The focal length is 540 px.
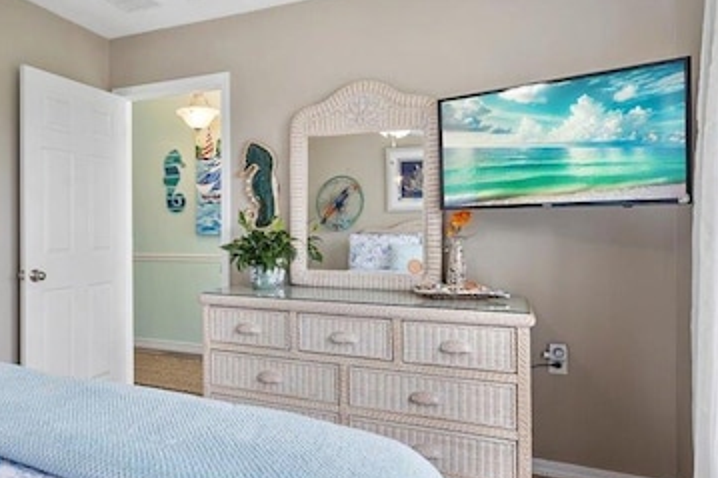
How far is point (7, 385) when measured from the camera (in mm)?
1356

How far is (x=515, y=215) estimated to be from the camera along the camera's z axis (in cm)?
274

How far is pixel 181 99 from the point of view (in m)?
4.71

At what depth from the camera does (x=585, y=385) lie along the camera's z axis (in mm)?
2703

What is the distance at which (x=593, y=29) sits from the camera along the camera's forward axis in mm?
2640

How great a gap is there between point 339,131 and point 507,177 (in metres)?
0.91

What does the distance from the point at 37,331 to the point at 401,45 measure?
2.50m

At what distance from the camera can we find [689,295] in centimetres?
244

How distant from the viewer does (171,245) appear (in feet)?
16.2

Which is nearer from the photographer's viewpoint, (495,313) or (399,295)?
(495,313)

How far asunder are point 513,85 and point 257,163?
140cm

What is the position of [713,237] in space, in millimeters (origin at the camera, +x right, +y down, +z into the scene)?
(992, -10, 1750)

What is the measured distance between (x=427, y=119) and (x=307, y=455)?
2085 millimetres

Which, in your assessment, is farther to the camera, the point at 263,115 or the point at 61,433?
the point at 263,115

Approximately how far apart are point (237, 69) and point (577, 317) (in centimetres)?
225

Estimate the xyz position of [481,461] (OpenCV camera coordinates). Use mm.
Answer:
(462, 889, 2299)

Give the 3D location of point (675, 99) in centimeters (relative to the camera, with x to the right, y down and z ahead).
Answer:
(112, -52, 218)

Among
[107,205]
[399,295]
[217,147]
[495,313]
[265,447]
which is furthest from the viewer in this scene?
[217,147]

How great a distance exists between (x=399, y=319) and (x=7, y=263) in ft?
6.88

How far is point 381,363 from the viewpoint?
240 cm

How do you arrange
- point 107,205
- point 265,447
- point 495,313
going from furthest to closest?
point 107,205
point 495,313
point 265,447

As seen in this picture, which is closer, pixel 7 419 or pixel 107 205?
pixel 7 419

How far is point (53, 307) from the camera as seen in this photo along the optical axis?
2814 millimetres
